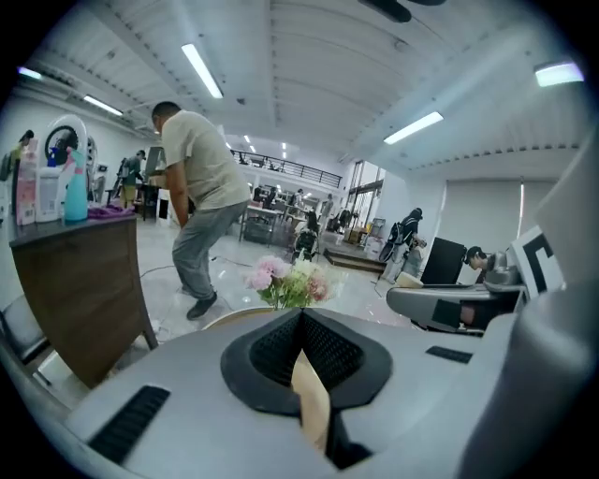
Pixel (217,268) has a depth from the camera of 155.1 cm.
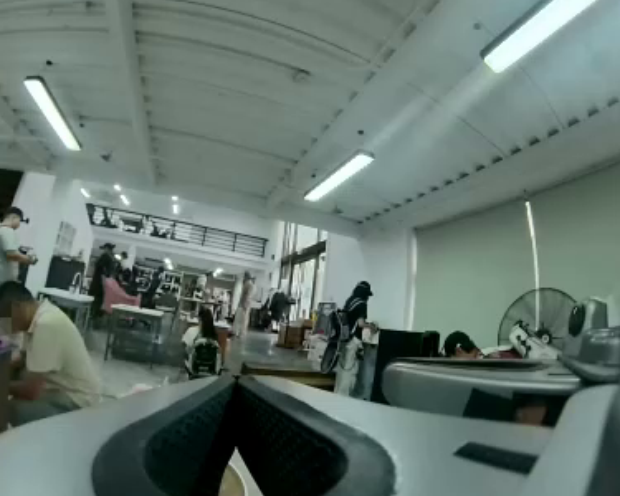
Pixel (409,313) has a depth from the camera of 363.5 cm.
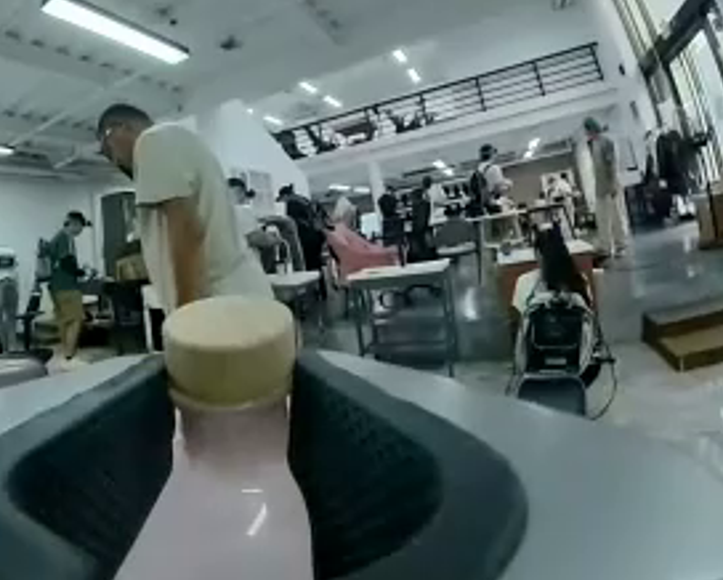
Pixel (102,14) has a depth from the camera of 151.5 cm.
